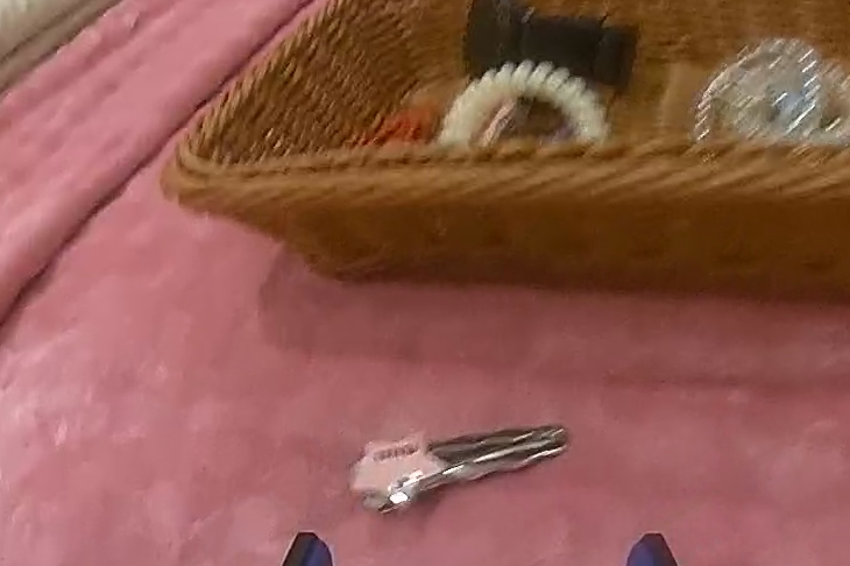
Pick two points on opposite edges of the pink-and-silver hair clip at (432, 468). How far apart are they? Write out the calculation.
True size ≈ 5.5 cm
Opposite edges: (350, 481), (564, 449)
Size in pixels = √((564 − 350)² + (481 − 449)²) = 216 px
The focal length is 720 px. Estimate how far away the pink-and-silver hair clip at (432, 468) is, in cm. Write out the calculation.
Distance = focal length × true size / size in pixels = 720 × 5.5 / 216 = 18.3 cm
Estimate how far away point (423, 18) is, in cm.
30.9
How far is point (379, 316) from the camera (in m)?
0.228
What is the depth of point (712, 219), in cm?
16.3
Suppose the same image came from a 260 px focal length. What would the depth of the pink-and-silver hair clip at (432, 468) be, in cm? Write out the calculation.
Distance = focal length × true size / size in pixels = 260 × 5.5 / 216 = 6.6 cm
